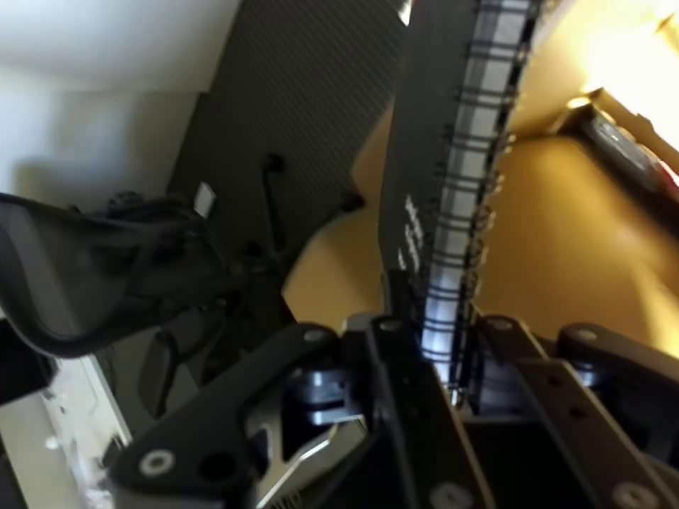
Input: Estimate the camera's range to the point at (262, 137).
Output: About 78.0 inches from the camera.
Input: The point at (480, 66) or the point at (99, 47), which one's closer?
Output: The point at (480, 66) is nearer the lens.
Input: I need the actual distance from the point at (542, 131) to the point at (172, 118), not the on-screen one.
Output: That's roughly 67.5 inches.
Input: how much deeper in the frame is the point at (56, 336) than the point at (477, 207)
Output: 34.3 inches, approximately.
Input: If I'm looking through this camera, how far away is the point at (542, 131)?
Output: About 29.0 inches.
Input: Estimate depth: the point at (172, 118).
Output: It's 82.7 inches away.
